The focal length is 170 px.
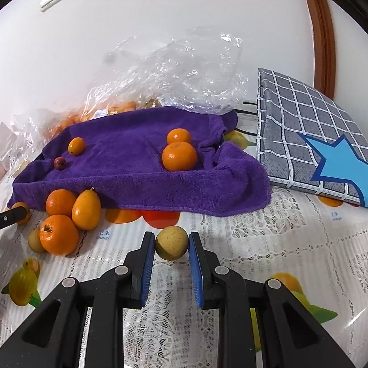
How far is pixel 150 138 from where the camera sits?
278 millimetres

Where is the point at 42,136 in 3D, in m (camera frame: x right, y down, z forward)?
(-0.364, -0.130, 0.333)

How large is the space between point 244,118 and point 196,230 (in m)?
0.263

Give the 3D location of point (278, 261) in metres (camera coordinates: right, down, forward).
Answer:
(0.078, 0.062, 0.117)

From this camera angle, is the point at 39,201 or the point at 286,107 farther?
the point at 286,107

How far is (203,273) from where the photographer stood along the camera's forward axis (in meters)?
0.074

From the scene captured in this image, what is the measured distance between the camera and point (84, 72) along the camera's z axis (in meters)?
0.393

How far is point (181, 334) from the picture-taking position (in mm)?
85

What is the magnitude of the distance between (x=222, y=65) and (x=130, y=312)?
1.187 feet

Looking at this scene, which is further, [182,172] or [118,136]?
[118,136]

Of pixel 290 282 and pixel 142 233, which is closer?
pixel 290 282

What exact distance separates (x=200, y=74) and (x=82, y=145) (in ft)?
0.862

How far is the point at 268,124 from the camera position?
22.8cm

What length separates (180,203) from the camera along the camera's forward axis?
0.164m

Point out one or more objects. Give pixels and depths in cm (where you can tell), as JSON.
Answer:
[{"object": "purple towel", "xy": [133, 170]}, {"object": "small yellow-green fruit", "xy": [171, 243], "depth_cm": 10.6}, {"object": "blue star", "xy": [323, 147]}]

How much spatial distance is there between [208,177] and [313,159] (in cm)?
15.5

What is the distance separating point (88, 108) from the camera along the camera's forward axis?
39.8 cm

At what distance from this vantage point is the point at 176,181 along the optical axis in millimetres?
154
